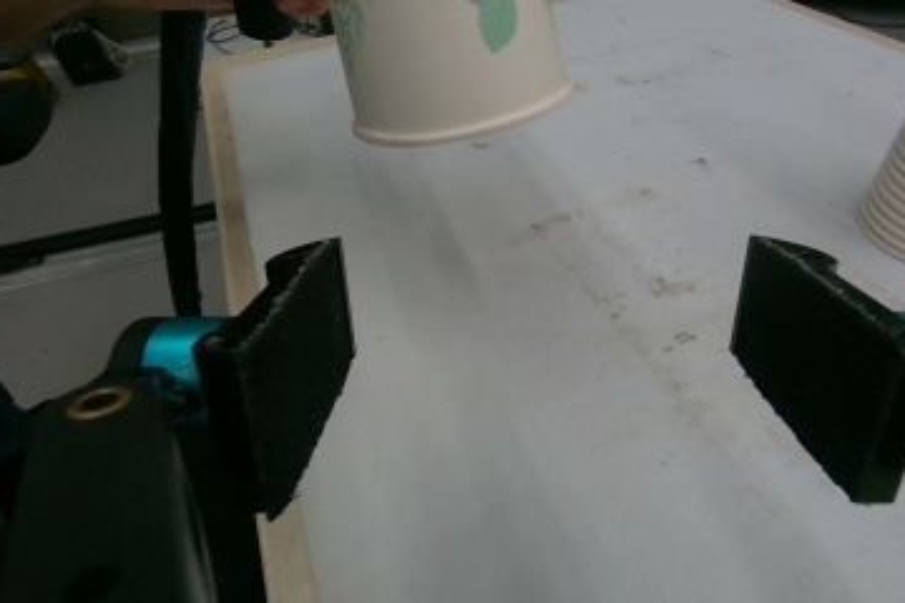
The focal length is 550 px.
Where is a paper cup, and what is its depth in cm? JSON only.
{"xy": [453, 61], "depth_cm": 14.0}
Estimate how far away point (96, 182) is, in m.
1.515
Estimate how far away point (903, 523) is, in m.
0.173
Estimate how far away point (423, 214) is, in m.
0.298
